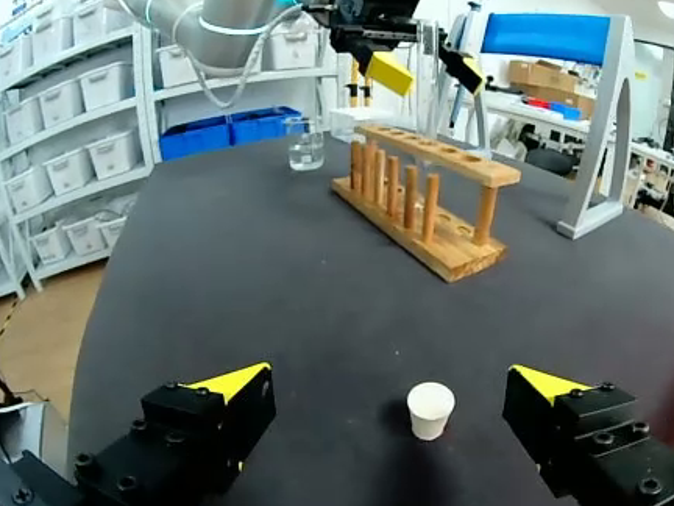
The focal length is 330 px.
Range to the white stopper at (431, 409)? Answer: 12.8 centimeters.
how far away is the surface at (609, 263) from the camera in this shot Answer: 24.6 centimeters.
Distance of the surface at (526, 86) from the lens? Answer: 270.9 centimeters.
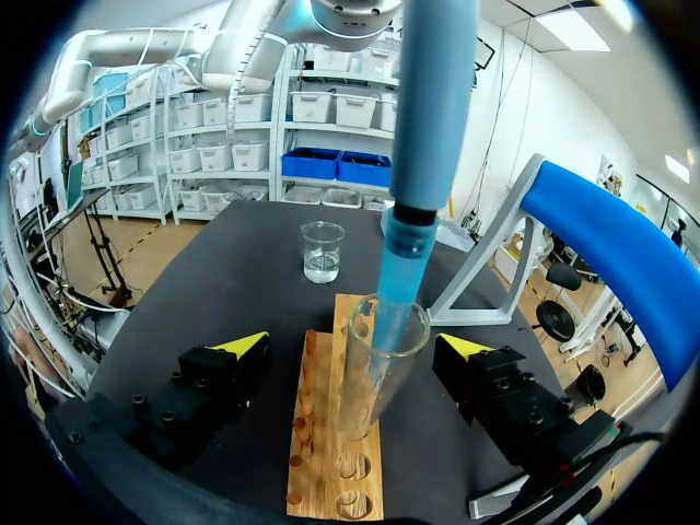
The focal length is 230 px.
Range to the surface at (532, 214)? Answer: 19.6 centimeters.
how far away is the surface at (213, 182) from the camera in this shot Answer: 194.3 centimeters.
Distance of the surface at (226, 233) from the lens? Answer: 46.0 centimeters.
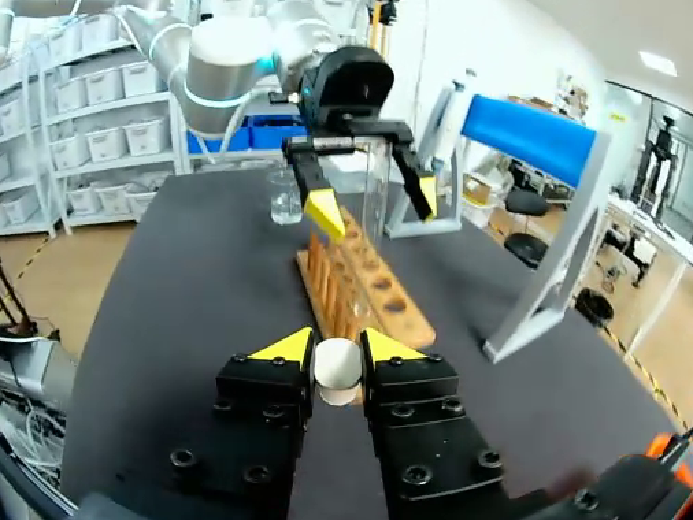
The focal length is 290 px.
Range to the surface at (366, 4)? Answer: 134.7 centimeters.
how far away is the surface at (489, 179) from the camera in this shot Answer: 265.6 centimeters.
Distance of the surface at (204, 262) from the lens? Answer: 40.5 centimeters.
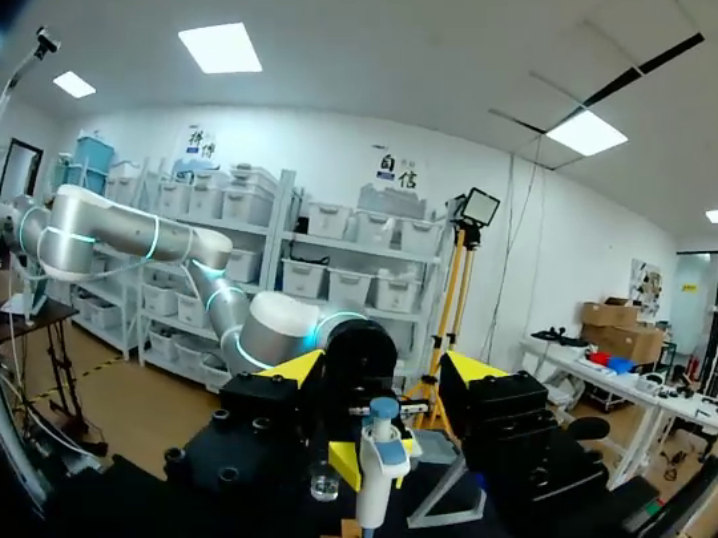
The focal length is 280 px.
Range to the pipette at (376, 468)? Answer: 13.8 centimeters.
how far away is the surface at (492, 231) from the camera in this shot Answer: 246.0 centimeters.
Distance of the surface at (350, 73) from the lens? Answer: 175.0 centimeters.
